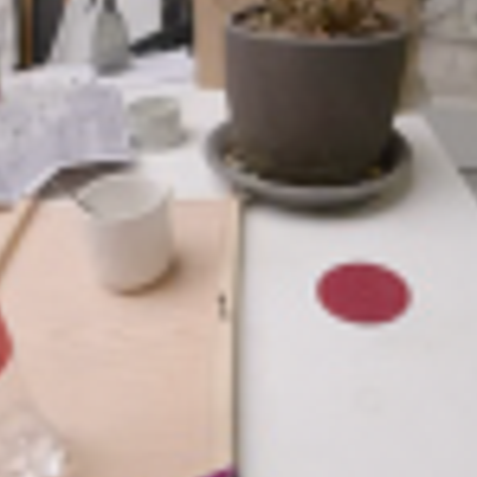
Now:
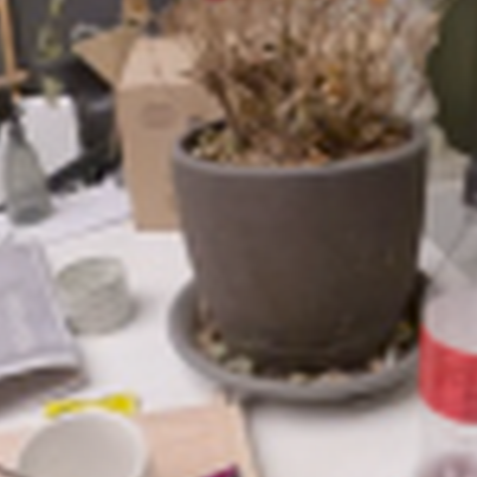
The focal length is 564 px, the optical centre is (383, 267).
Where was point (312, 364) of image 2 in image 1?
[300, 179]
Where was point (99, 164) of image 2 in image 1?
[176, 37]
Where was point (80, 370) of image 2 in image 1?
[133, 166]
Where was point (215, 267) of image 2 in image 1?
[241, 103]
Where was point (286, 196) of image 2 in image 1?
[292, 55]
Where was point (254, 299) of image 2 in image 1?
[264, 126]
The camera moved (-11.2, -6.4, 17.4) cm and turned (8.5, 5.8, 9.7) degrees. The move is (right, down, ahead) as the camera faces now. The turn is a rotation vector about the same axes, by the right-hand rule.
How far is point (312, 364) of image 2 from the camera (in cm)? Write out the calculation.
Match in image 1: (300, 179)
Lens distortion: small
Without the rotation = (300, 179) rotated by (-8.5, -5.8, -9.7) degrees = (235, 282)
Shift in y = 282 − 364 = -82 px
Pixels from centre = 282 − 267 = 15 px
Depth = (focal length × move down − pixels from centre × move ahead) / shift = (564 × (-6.4) − 15 × 17.4) / (-82) = (-3609.6 − 261) / (-82) = -3870.6 / (-82) = 47.2 cm
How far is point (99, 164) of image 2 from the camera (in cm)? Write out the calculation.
Match in image 1: (176, 37)
Lens distortion: too large to triangulate
Estimated depth ≈ 147.9 cm
